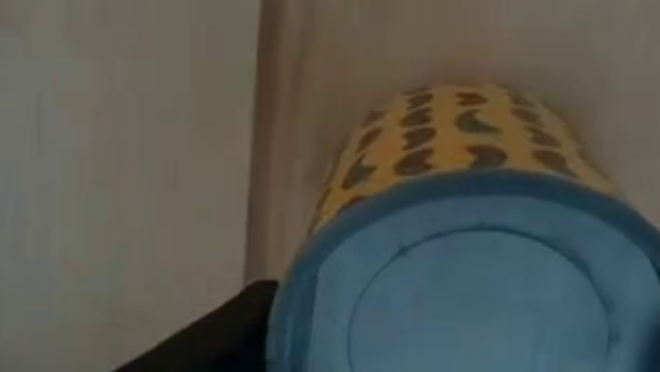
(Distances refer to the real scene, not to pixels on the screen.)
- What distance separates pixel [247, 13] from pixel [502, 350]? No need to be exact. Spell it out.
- three inches
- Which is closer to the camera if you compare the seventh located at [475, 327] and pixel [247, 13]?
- the seventh located at [475, 327]
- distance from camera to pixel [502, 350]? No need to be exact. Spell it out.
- four inches
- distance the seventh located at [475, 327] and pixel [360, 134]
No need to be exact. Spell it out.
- two inches
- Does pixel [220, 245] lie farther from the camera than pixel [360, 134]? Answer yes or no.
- yes
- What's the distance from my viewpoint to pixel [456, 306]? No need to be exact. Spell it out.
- four inches
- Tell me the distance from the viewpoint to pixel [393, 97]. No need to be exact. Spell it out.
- six inches
